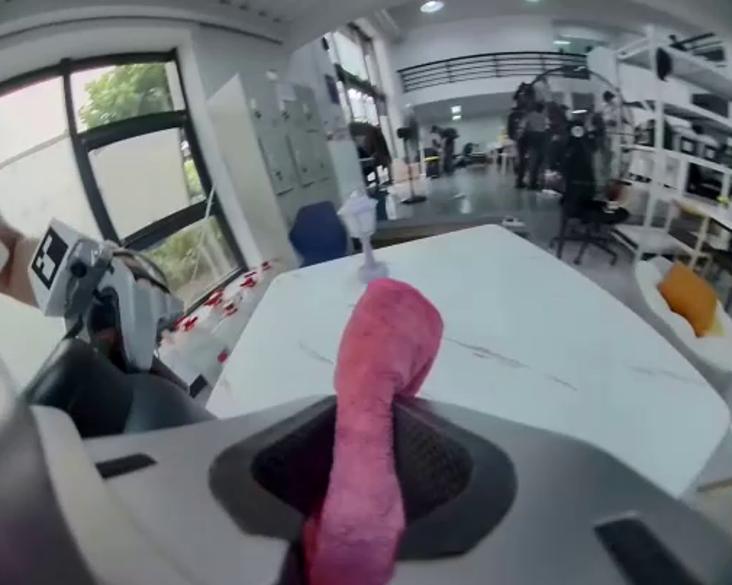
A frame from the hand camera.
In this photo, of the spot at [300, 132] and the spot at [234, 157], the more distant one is the spot at [300, 132].
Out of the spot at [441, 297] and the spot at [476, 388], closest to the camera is the spot at [476, 388].
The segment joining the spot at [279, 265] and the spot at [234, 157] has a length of 92.3 centimetres.
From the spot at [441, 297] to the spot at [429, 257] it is 16.9 centimetres.
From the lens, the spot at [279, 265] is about 171.7 centimetres away.
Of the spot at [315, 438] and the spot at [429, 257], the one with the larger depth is the spot at [429, 257].
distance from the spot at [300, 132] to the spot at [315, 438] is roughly 207.1 centimetres
